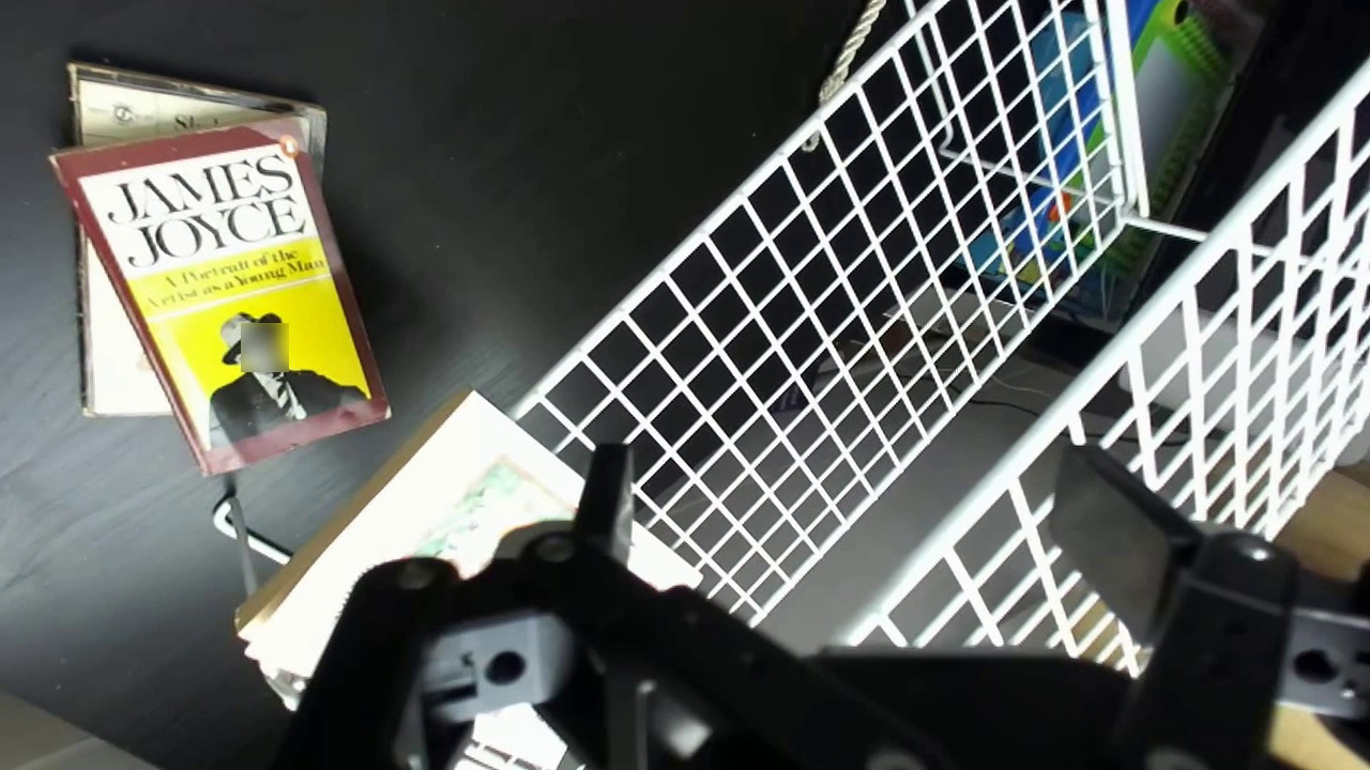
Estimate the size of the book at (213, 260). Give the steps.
Actual span: about 18.0 cm
Opposite edges: (177, 135), (269, 456)
Apparent span = sqrt((269 - 177)^2 + (456 - 135)^2) = 334 px
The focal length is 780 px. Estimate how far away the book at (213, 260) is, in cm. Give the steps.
Distance = focal length * actual span / apparent span = 780 * 18.0 / 334 = 42.0 cm
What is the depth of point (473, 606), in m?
0.109
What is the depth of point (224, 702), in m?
0.542
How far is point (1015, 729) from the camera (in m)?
0.083
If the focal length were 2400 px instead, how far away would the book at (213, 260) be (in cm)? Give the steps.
Distance = focal length * actual span / apparent span = 2400 * 18.0 / 334 = 129.3 cm
